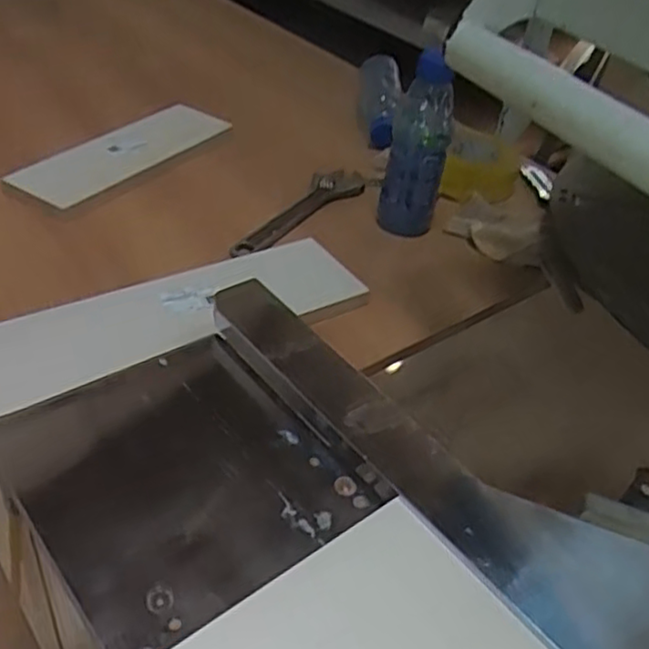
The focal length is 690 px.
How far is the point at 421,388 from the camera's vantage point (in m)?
1.923

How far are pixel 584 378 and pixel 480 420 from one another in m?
0.295

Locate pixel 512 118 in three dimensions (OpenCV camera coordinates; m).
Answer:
(0.640, -0.702, 2.356)

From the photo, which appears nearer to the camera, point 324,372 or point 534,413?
point 324,372

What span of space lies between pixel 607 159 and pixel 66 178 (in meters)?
0.686

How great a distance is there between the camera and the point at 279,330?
0.509m

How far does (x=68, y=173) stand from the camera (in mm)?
889

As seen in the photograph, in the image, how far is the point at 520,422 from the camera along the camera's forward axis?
1.853 m

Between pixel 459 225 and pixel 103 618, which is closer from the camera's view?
pixel 103 618

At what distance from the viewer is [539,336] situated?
178.2 cm

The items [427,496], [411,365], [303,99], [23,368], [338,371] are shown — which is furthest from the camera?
[411,365]

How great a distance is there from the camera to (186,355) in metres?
0.525

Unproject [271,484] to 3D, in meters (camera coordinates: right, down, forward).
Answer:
(-0.034, 0.101, 0.436)

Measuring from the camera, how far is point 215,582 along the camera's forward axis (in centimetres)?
38.2

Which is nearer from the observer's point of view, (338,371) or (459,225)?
(338,371)

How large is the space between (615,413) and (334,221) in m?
1.225

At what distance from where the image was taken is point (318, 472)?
17.73 inches

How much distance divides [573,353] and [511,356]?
15.6cm

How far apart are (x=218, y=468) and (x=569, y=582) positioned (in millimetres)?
215

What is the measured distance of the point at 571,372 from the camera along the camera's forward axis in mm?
1767

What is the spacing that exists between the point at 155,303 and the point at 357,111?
1.667 ft

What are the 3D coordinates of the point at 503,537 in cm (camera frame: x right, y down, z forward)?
(10.3, 12.3, 40.0)

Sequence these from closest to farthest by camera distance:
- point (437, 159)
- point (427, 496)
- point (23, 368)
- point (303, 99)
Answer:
point (427, 496), point (23, 368), point (437, 159), point (303, 99)
